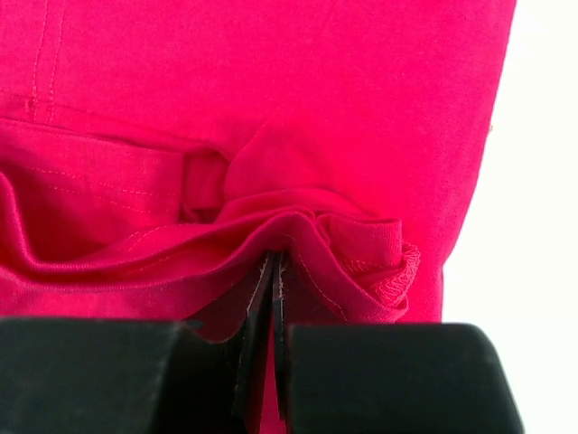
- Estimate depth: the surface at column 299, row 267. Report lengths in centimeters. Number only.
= 13.1
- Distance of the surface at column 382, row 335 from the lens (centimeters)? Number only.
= 3.4
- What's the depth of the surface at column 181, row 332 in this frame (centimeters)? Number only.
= 3.4
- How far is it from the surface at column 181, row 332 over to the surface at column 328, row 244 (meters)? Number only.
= 0.099
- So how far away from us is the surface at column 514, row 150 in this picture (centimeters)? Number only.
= 14.8
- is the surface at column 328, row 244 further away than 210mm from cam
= No
